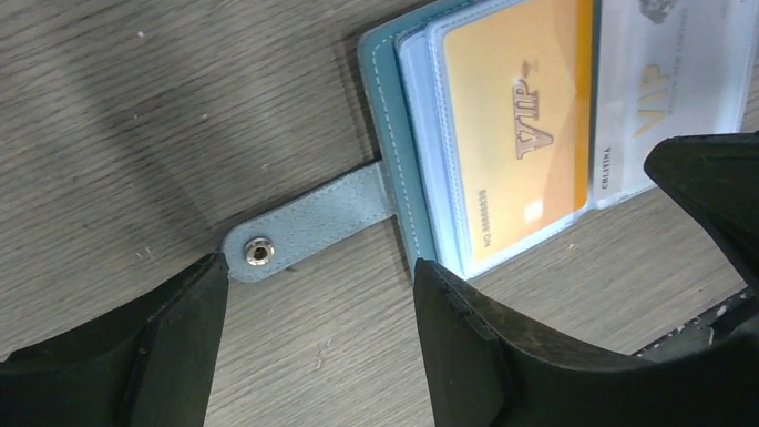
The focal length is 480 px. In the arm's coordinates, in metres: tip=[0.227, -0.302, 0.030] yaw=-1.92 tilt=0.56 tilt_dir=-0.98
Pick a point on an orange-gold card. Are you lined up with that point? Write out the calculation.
Orange-gold card: pixel (518, 54)
Where the gripper would land: (303, 247)
Gap right in the picture: about 0.066 m
Gap up in the picture: about 0.060 m
Picture right, in the arm's axes = (cos(yaw), sin(yaw)) = (cos(-1.92), sin(-1.92)) = (-0.342, -0.940)
Picture up, in the arm's axes = (-sin(yaw), cos(yaw)) = (0.940, -0.342)
Move = gap right * picture right + gap up * picture up = 0.066 * (-0.342, -0.940) + 0.060 * (0.940, -0.342) = (0.034, -0.083) m
New position = tip + move = (0.227, -0.302) + (0.034, -0.083) = (0.261, -0.385) m
Distance to move = sqrt(0.034^2 + (-0.083)^2) = 0.090 m
Lined up (within 0.02 m)? 0.090 >= 0.02, so no
